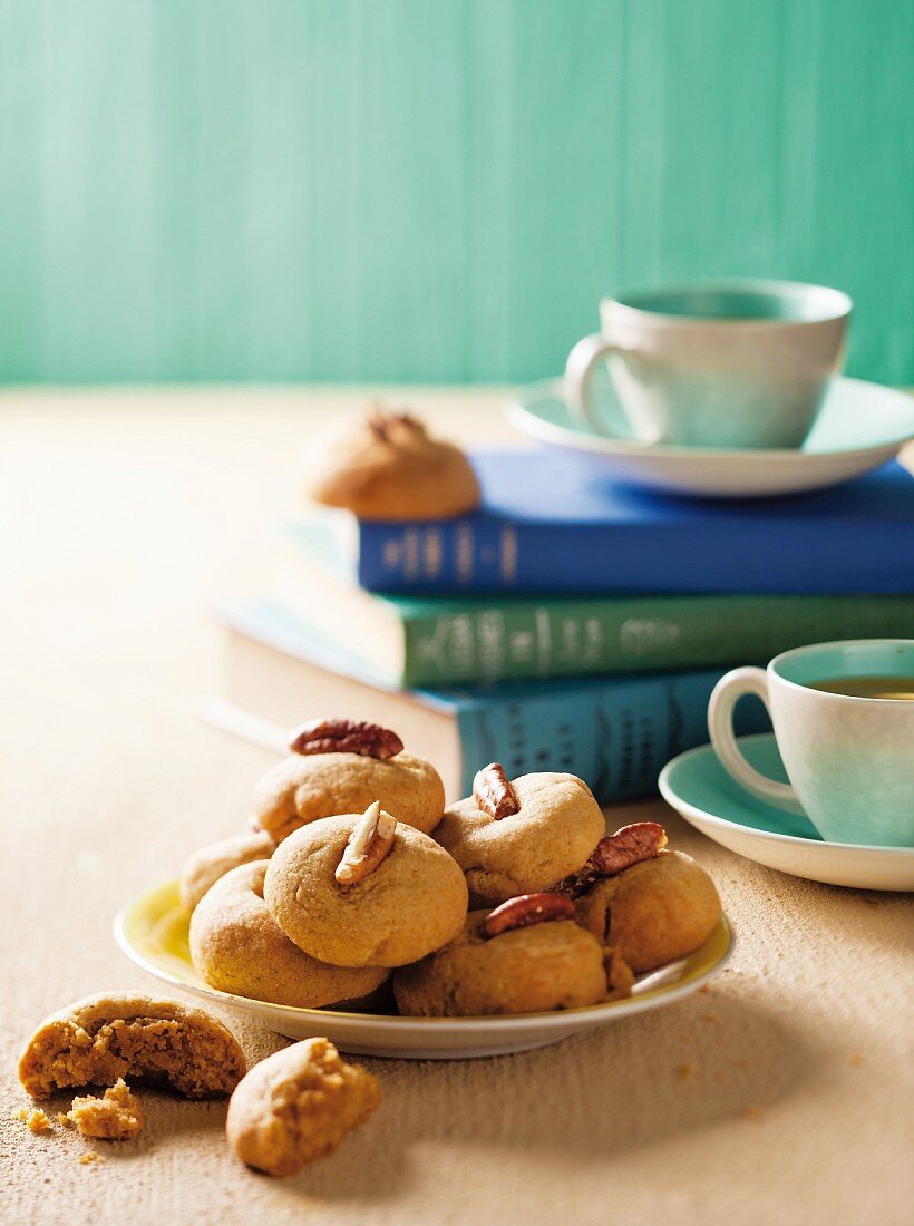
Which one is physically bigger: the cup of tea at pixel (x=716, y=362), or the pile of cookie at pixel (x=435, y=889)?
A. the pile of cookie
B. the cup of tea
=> A
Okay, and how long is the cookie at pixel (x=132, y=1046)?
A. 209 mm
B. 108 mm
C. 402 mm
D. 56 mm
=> D
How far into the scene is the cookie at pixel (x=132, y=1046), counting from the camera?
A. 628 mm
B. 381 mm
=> A
